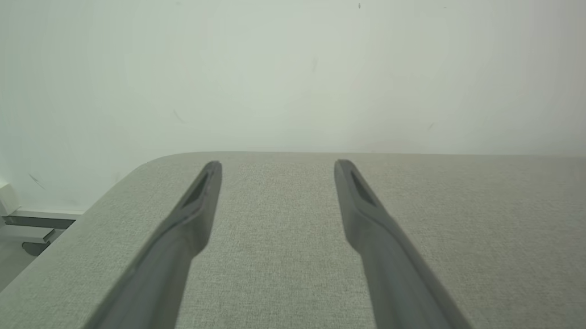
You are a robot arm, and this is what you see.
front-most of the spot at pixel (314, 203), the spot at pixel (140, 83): The spot at pixel (314, 203).
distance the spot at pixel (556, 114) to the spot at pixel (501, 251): 547 mm.
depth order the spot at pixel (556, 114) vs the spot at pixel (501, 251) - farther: The spot at pixel (556, 114).
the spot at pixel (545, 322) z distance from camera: 217 mm.
